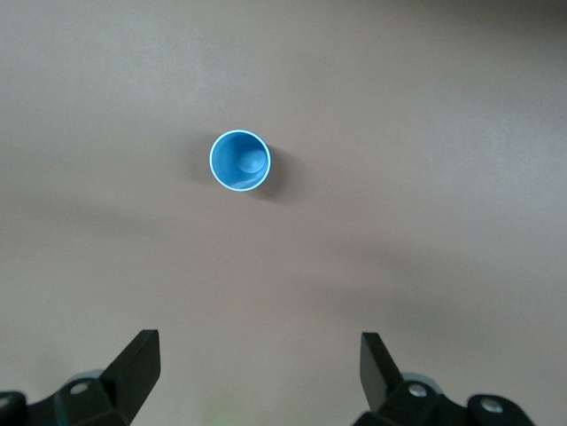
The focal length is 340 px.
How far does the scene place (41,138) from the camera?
1.792 ft

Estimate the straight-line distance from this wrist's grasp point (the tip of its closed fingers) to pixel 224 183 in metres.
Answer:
0.312

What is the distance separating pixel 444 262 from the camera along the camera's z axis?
0.570m

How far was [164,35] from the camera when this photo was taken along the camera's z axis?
51.0cm

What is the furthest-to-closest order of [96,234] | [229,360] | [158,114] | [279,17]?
[229,360], [96,234], [158,114], [279,17]

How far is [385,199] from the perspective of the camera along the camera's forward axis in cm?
55.1

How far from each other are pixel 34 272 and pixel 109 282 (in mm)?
133

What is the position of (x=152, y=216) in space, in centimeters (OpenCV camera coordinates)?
(-22.1, 0.3, 56.8)

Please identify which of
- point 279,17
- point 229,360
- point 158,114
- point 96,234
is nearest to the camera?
point 279,17

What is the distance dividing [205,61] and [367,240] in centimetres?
37.8

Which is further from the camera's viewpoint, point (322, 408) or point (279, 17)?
point (322, 408)

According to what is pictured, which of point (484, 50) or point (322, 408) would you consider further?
point (322, 408)

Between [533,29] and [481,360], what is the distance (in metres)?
0.540

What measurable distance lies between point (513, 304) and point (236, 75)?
1.951 ft

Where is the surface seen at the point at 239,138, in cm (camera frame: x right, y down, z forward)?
(-6.6, -10.9, 48.8)

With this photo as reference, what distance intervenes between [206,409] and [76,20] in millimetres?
691

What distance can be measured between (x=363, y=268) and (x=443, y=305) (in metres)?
0.155

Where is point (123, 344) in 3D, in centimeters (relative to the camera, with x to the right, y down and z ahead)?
(-29.5, 23.7, 61.9)

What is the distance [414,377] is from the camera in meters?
0.611

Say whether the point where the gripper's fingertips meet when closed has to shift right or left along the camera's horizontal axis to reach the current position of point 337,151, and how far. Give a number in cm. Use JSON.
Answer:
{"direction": "right", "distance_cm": 9.3}

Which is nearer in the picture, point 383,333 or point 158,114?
point 158,114

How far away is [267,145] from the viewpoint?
53.9cm

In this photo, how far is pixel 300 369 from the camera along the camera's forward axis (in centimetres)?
61.9

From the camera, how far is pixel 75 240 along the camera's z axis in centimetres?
58.0

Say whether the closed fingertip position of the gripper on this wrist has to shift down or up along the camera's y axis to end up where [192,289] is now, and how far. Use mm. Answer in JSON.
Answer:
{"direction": "down", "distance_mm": 71}

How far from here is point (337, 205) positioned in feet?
1.823

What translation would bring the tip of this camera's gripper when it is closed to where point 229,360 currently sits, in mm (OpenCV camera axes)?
(-90, 205, 455)
